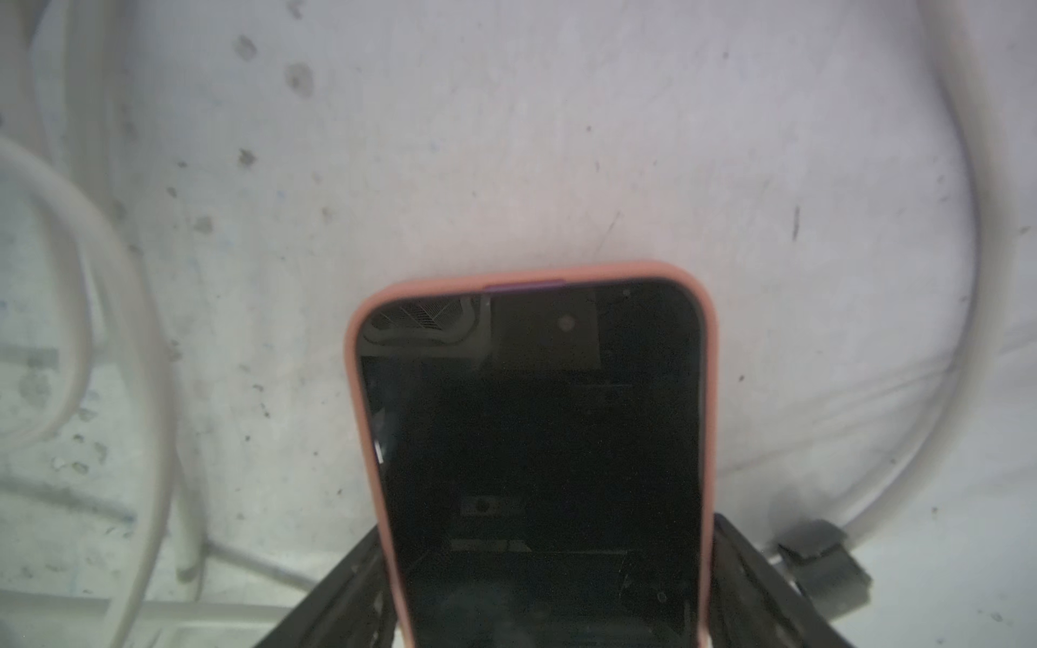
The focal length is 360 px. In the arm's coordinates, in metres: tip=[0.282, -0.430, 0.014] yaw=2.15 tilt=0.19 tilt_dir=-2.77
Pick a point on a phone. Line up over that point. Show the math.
Phone: at (509, 487)
Going straight down, the gripper lands at: (537, 531)
Error right in the picture ≈ -0.006 m
Error up in the picture ≈ 0.024 m
Picture right, in the arm's axes = (cos(yaw), sin(yaw)) = (cos(2.15), sin(2.15)) = (-0.547, 0.837)
Picture up, in the arm's axes = (-sin(yaw), cos(yaw)) = (-0.837, -0.547)
Move = error right · picture right + error up · picture up = -0.006 · (-0.547, 0.837) + 0.024 · (-0.837, -0.547) = (-0.017, -0.018) m
New position = tip + move = (0.282, -0.430) + (-0.017, -0.018) = (0.265, -0.448) m
Length of the move = √((-0.017)² + (-0.018)²) = 0.025 m
Lined up before moving (within 0.02 m)? 0.025 ≥ 0.02, so no
